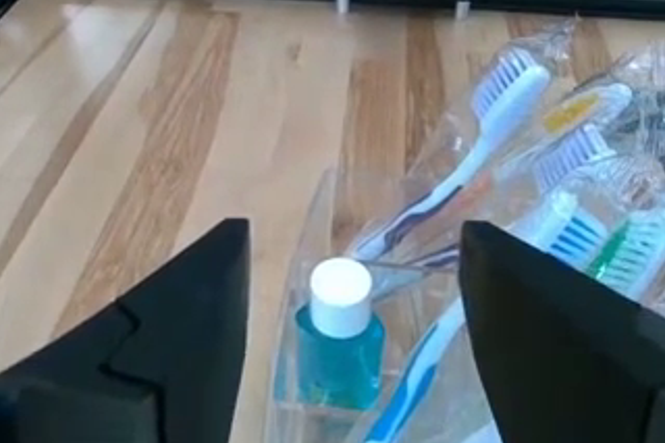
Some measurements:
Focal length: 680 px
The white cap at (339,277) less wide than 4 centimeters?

yes

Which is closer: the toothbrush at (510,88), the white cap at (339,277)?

the toothbrush

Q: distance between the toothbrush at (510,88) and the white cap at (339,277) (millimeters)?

91 millimeters

